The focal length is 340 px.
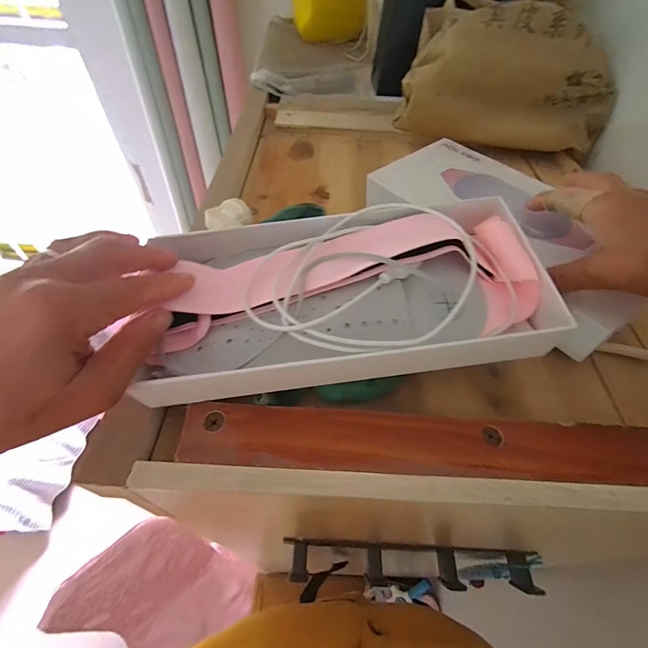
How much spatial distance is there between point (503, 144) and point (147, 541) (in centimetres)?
132.2

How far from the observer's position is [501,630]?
678 millimetres

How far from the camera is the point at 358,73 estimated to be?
2.214 ft

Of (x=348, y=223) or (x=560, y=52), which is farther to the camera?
(x=560, y=52)

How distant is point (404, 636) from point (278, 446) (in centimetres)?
20.8

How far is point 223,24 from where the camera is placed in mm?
835

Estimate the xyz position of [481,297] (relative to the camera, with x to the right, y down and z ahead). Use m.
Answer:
(0.111, -0.019, 0.240)

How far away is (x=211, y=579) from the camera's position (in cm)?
136.1

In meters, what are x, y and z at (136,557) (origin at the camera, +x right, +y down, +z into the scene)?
(-0.559, 0.698, 1.014)

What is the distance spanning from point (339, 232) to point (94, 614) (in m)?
1.33

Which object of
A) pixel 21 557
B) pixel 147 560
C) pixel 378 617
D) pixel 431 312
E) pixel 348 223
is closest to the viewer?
pixel 431 312

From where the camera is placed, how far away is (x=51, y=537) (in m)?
1.70

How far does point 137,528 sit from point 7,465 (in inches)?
38.48

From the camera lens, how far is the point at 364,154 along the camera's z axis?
0.51 meters

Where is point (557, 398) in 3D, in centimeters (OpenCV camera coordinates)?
(18.9, 6.0, 27.6)

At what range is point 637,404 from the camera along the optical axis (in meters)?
0.28

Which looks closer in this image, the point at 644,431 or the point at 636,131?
the point at 644,431

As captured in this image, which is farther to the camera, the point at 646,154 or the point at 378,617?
the point at 646,154

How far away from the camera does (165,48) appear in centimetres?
83.4

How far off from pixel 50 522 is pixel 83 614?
104.8 cm

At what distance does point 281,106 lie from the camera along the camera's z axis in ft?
1.84

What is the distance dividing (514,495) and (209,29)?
111.0cm

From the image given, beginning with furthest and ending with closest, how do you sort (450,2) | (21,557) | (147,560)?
1. (21,557)
2. (147,560)
3. (450,2)
